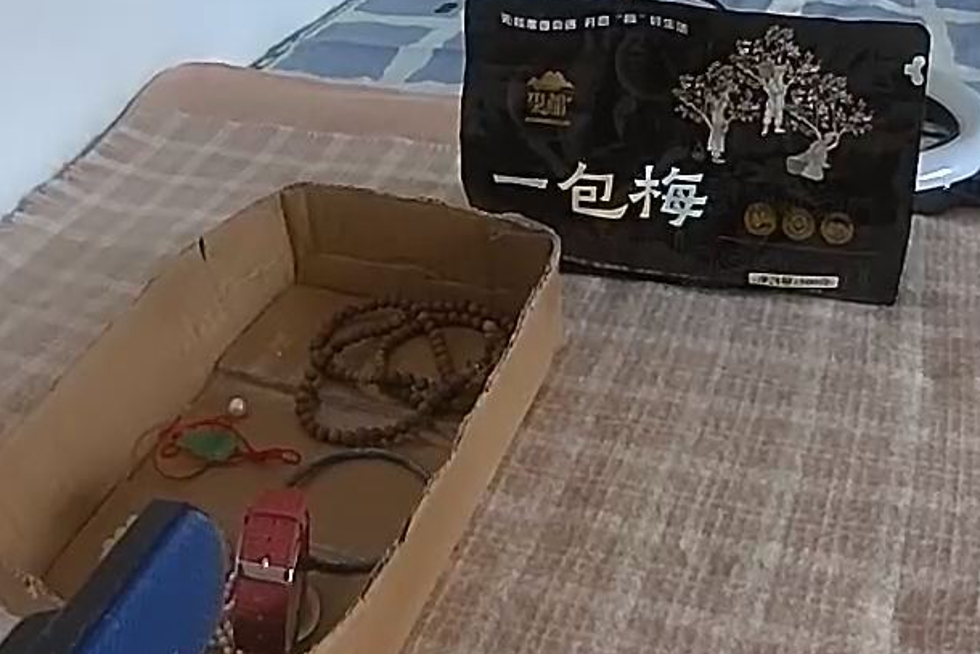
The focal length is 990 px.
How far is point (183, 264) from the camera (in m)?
0.445
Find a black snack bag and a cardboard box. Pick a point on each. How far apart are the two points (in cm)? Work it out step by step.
Black snack bag: pixel (691, 143), depth ≈ 50.4 cm
Cardboard box: pixel (227, 325), depth ≈ 47.5 cm
Gap in the image plane ≈ 25.4 cm
Depth gap = 50.4 - 47.5 = 2.9 cm
Straight-line distance = √(gap in the image plane² + depth gap²) = √(25.4² + 2.9²) = 25.6 cm
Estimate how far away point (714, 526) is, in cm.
39.2
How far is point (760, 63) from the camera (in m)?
0.479
